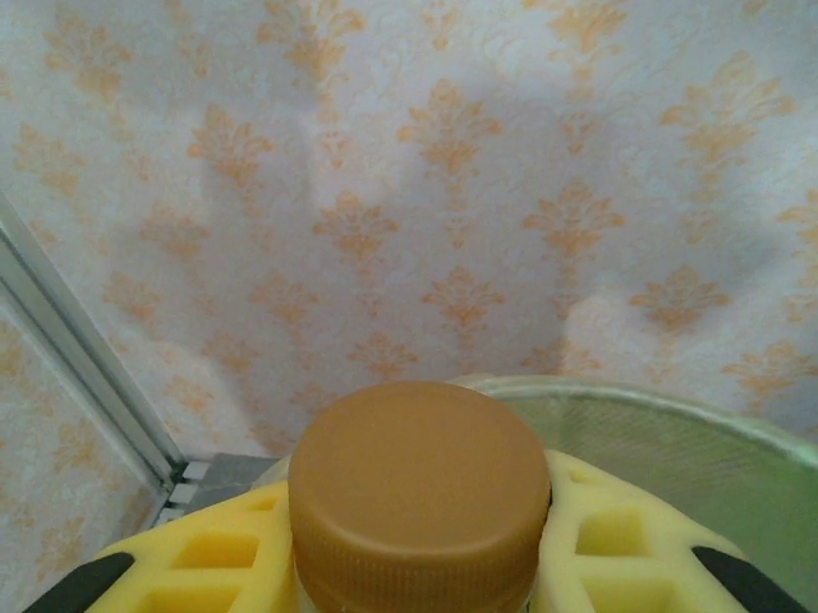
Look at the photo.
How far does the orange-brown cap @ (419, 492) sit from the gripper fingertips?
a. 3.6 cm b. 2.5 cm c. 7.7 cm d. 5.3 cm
b.
